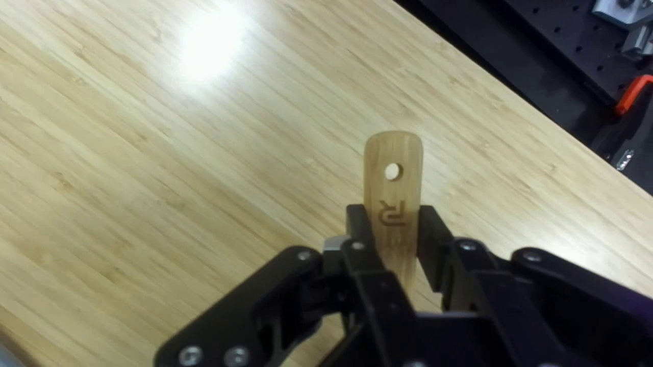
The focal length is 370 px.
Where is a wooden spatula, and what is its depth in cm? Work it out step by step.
Location: (393, 148)
Edge pixels: (367, 211), (418, 214)
Apparent size = sqrt((418 - 367)**2 + (214 - 211)**2) = 51 px
Physical size ~ 2.2 cm
Depth = focal length * physical size / apparent size = 370 * 2.2 / 51 = 16.0 cm
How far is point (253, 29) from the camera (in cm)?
22.9
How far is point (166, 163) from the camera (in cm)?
22.2
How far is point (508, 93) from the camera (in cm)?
24.1
